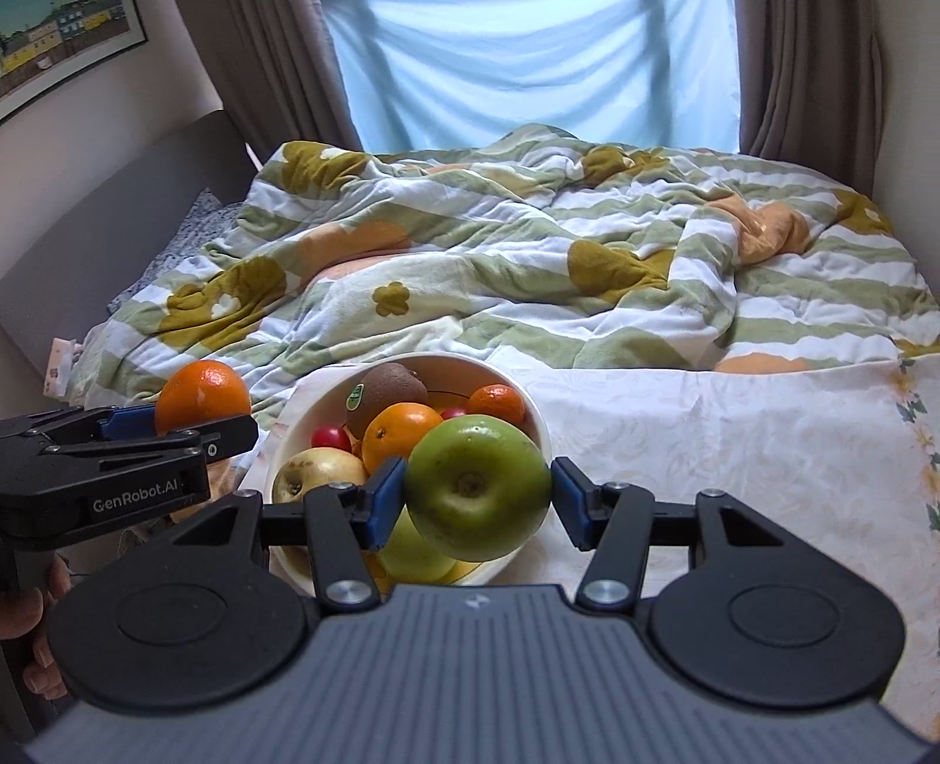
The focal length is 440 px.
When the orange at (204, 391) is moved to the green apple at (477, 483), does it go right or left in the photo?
Right.

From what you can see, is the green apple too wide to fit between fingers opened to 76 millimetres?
No.

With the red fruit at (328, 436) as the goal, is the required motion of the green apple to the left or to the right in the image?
Left.

